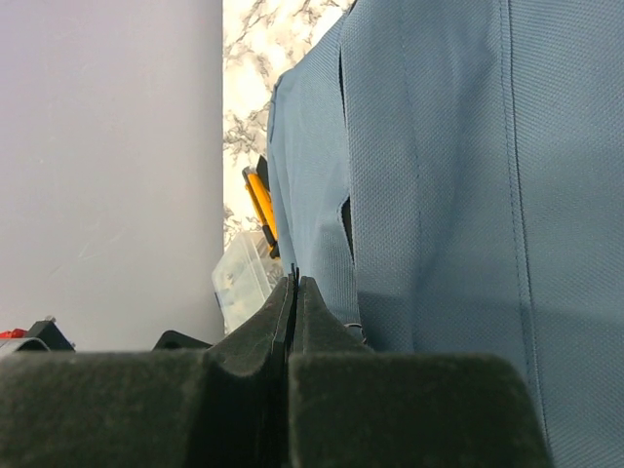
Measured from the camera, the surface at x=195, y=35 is 0.621 meters away.
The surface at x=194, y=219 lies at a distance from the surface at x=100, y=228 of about 0.145 meters.
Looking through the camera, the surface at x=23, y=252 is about 0.526 meters away.
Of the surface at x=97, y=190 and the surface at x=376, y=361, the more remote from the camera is the surface at x=97, y=190.
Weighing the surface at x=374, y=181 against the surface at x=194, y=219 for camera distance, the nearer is the surface at x=374, y=181.
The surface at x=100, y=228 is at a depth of 0.579 meters.
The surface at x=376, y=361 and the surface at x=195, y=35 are 0.709 meters apart.
